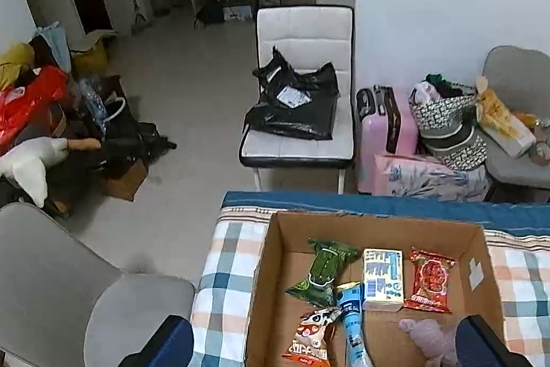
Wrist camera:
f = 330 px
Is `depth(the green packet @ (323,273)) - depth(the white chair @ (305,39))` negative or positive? negative
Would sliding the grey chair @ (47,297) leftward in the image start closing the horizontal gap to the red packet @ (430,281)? no
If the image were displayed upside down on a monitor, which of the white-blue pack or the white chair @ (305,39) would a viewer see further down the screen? the white chair
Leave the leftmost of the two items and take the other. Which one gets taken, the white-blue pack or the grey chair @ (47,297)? the white-blue pack
